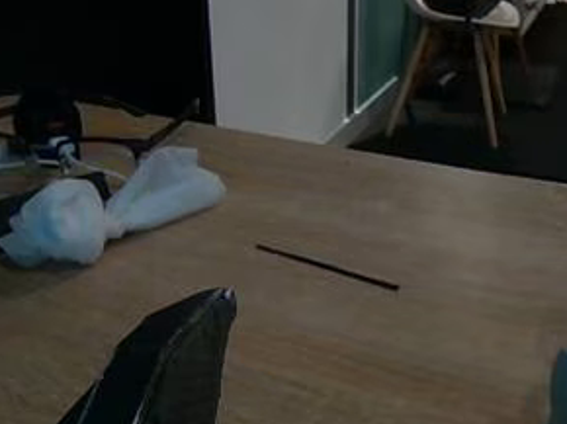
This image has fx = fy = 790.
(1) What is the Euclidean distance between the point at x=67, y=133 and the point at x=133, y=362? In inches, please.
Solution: 20.5 inches
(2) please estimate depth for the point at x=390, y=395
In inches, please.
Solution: 14.0 inches
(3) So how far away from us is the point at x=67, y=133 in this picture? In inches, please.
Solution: 23.0 inches
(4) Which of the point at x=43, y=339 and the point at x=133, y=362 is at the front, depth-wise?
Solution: the point at x=133, y=362
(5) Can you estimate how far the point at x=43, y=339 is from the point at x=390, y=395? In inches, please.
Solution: 6.8 inches
